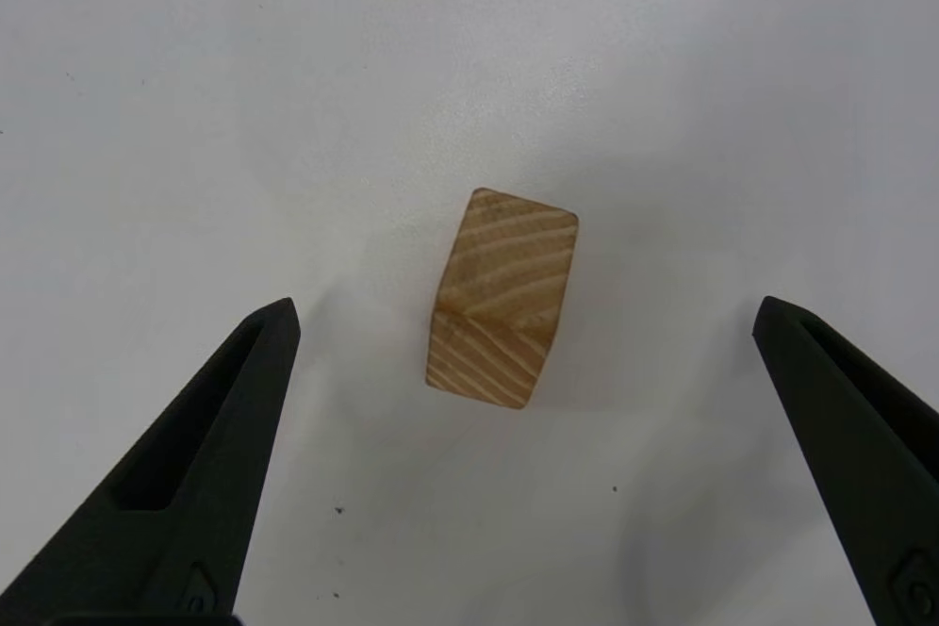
What is the maximum extent of the triangular wedge? Tell me briefly.
Answer:
around 4.7 centimetres
For a 1 centimetre opening, is the triangular wedge narrow enough?
Answer:
no
Report the depth value at the triangular wedge. Tell me briefly.
Answer:
Approximately 12.0 centimetres.
